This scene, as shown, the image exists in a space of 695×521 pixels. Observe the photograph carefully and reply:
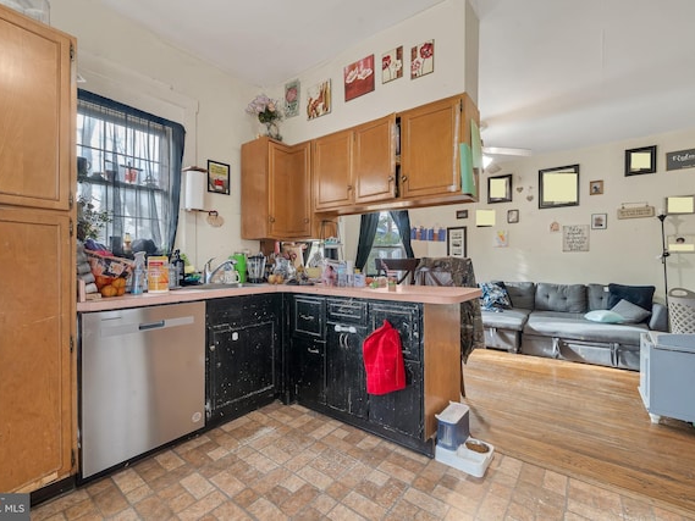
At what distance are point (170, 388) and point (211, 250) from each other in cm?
134

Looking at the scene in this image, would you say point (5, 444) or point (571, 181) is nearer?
point (5, 444)

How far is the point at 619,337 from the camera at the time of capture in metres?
3.55

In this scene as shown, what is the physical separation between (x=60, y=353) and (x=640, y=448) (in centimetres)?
332

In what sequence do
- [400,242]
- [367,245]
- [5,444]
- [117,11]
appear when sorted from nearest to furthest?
[5,444]
[117,11]
[367,245]
[400,242]

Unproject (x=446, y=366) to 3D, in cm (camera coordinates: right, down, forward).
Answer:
(64, 70, 212)

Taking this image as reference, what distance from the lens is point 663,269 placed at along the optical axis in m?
4.24

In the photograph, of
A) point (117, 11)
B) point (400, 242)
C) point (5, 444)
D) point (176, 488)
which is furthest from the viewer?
point (400, 242)

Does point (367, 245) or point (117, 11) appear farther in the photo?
point (367, 245)

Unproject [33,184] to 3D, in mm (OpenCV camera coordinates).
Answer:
(-1403, -338, 1359)

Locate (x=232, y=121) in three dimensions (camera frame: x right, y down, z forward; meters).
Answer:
(-1.13, -1.36, 3.04)

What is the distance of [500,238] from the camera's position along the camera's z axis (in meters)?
5.34

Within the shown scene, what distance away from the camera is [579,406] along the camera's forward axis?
2.64m

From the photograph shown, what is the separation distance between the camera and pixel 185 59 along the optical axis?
2.67m

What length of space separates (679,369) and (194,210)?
3.76 m

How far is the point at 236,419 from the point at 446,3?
10.8 ft

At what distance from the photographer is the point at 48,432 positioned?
141cm

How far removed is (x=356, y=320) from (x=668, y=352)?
2.14 meters

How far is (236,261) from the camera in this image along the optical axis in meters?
2.84

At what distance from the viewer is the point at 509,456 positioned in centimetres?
193

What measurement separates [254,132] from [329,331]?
2255 mm

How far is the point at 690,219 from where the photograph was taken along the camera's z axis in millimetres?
4089
